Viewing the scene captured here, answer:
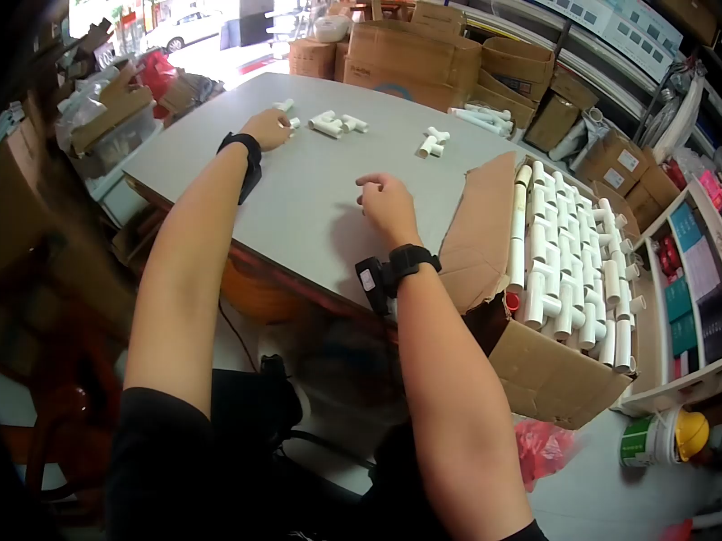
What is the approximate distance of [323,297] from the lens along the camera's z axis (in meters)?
0.384

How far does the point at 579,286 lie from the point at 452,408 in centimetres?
25.9

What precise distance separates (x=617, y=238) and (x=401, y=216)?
403mm

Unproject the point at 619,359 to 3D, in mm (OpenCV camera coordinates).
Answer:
(328, 117, 224)

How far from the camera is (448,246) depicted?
1.335 feet

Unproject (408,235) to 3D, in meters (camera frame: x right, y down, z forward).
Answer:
(0.053, -0.039, 0.306)

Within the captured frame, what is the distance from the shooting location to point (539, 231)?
0.344 meters

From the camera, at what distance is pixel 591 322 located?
262 millimetres

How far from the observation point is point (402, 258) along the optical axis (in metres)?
0.292

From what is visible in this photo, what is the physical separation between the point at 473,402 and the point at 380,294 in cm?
16.3

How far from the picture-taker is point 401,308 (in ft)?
0.925

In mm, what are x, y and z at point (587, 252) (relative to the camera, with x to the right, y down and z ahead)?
(354, -29, 329)

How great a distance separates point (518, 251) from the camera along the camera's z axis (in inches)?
12.41

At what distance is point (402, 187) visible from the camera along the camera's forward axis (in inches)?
13.95

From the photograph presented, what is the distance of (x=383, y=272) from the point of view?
12.71 inches

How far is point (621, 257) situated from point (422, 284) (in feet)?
1.223

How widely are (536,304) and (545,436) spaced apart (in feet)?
2.703

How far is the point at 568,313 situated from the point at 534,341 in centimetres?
6.8
